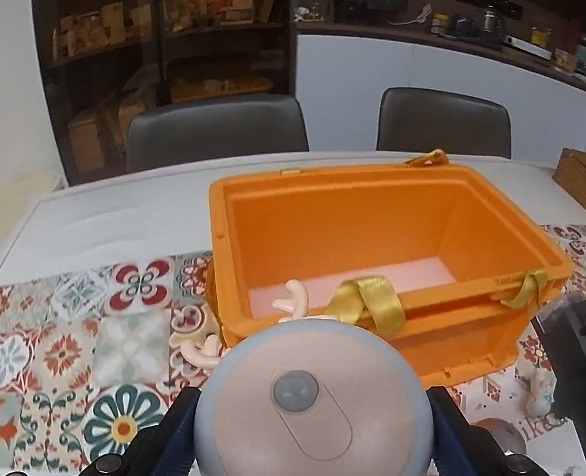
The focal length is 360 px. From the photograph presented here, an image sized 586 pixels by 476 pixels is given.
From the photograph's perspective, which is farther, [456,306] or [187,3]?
[187,3]

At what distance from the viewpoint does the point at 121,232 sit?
532 millimetres

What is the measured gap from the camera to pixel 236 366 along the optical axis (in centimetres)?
9.8

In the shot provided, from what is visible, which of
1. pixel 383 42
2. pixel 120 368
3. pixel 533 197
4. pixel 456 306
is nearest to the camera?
pixel 456 306

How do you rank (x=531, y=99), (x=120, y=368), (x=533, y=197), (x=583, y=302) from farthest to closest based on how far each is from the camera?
1. (x=531, y=99)
2. (x=533, y=197)
3. (x=120, y=368)
4. (x=583, y=302)

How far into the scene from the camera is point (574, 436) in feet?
0.820

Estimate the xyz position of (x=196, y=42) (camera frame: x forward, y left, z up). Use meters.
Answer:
(1.432, 0.436, 0.897)

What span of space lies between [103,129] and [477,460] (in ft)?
4.727

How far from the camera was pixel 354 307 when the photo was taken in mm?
205

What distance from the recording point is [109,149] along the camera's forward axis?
124.4 cm

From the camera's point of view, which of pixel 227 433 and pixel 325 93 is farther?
pixel 325 93

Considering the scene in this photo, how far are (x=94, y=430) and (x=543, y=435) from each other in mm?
448

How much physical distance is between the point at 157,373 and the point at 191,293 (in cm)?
11.6

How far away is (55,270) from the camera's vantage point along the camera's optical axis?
0.463m

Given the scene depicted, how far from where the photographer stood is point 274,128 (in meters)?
0.739

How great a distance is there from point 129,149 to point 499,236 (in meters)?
0.685

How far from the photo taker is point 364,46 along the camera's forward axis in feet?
3.412

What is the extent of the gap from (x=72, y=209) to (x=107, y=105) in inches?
31.36

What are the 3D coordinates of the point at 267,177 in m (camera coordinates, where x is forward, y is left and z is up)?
(0.346, 0.025, 0.059)

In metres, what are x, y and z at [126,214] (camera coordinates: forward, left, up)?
(0.578, 0.285, 0.049)

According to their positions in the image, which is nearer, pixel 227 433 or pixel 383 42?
pixel 227 433

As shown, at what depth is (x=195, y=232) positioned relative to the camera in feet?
1.716

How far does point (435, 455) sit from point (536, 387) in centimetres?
29.6
